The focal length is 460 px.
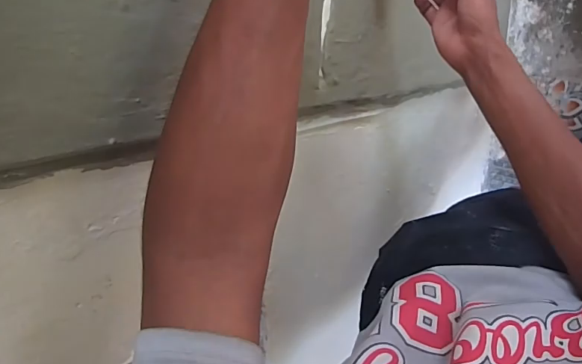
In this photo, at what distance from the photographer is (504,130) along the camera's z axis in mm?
405

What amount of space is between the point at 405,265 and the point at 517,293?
0.381 ft

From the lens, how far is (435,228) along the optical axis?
17.82 inches

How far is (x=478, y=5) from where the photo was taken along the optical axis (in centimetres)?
40.8

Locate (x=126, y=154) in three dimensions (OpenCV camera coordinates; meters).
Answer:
(-0.122, -0.016, 0.328)

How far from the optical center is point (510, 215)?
45.1cm

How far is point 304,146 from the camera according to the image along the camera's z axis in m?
0.53

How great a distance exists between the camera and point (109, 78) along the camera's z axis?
0.941 feet

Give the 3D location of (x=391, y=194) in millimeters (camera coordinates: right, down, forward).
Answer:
(170, 23, 777)

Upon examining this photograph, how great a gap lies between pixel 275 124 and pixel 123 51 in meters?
0.12

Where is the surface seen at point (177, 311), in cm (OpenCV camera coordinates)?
(-6.2, 7.0, 23.5)

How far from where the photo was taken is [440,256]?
16.71 inches

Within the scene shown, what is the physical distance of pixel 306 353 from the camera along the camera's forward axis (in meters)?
0.66

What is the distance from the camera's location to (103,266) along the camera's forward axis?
34.5cm
